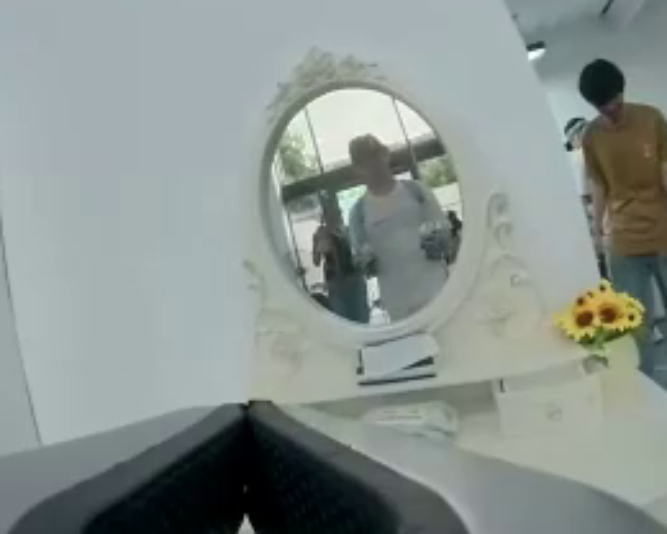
The depth of the surface at x=368, y=265 is 916 millimeters.
Looking at the surface at x=575, y=324 and the surface at x=173, y=34, what sits nearer the lens is the surface at x=575, y=324.
Relative to the camera, the surface at x=540, y=427 sits at a depth of 623 millimeters.
The actual distance between the surface at x=180, y=363 and the surface at x=173, y=34 is close to 994 millimeters.
The range from the camera to the surface at x=180, y=363 is 1046 millimeters.
